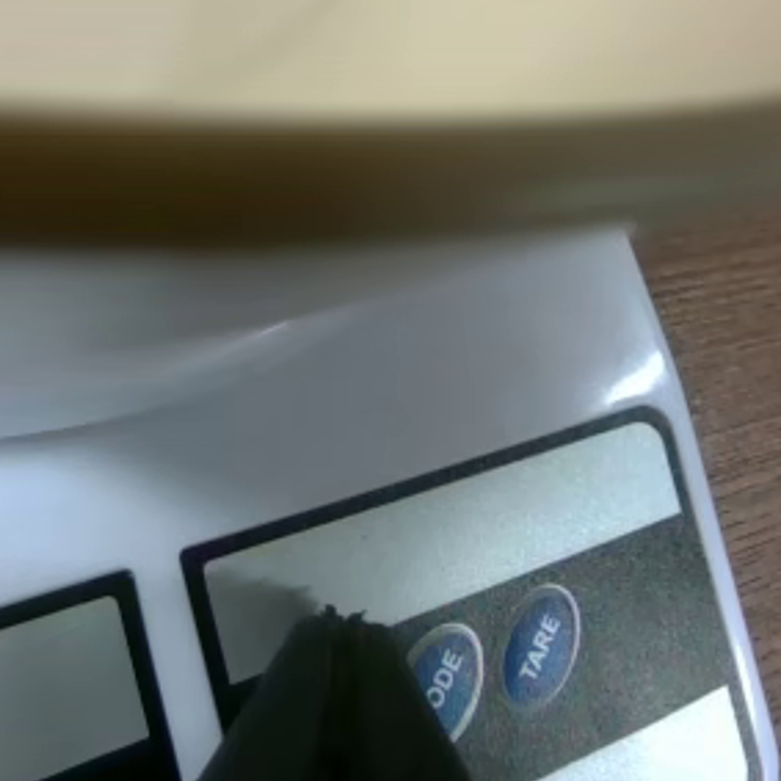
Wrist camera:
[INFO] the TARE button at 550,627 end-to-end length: 15 millimetres
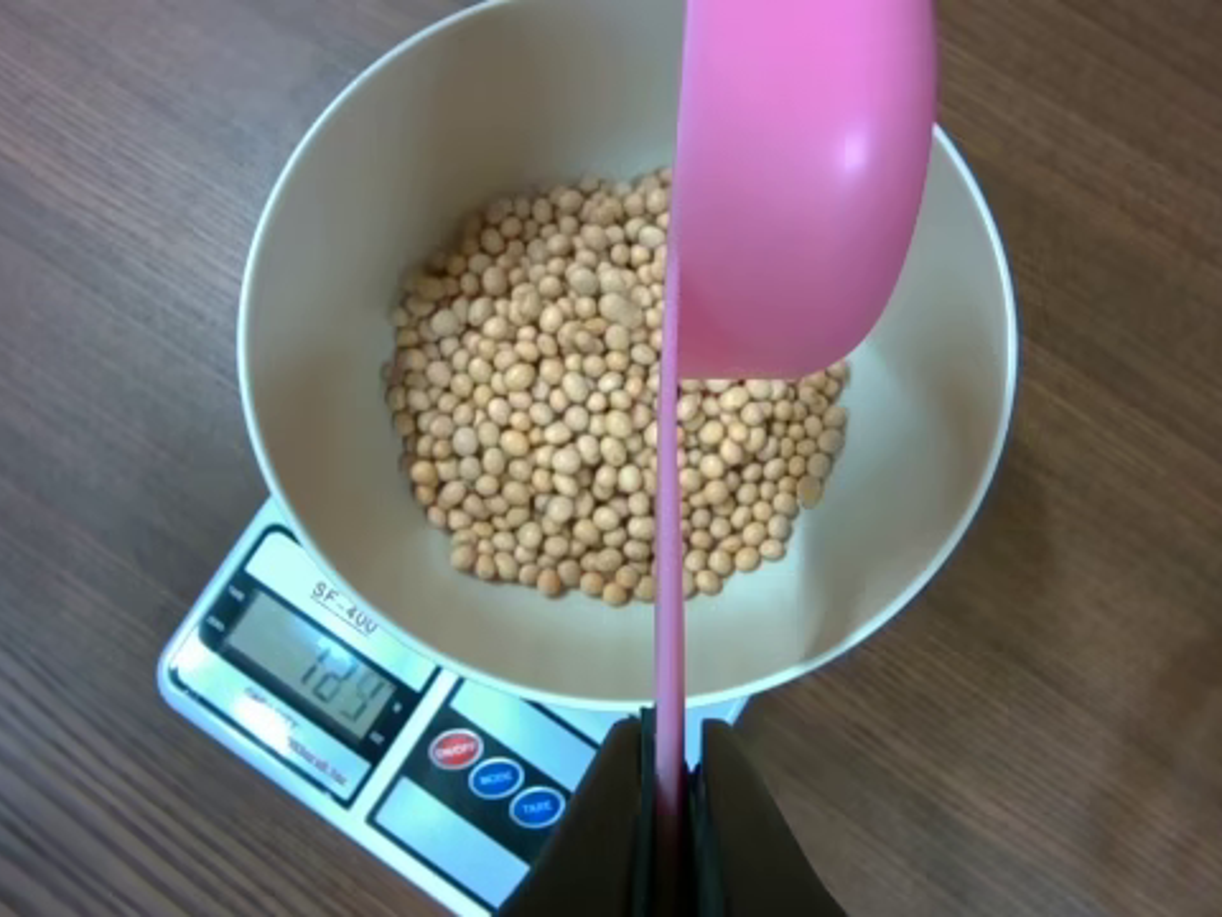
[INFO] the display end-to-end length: 50 millimetres
